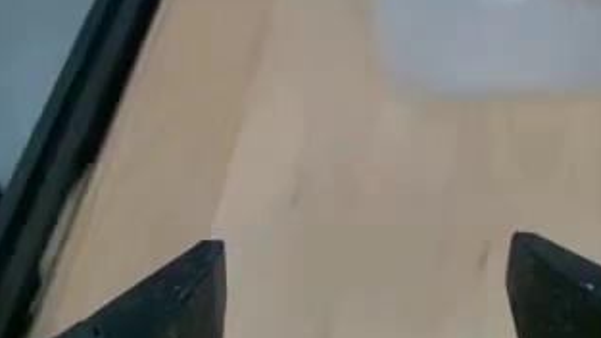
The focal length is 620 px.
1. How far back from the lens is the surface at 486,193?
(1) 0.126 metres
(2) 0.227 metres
2
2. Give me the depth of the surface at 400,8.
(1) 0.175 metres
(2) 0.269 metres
2
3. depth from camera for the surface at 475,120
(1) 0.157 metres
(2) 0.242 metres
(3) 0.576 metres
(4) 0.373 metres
2
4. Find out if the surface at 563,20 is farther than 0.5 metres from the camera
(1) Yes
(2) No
2
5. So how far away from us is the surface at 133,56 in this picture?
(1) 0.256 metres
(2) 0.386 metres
1
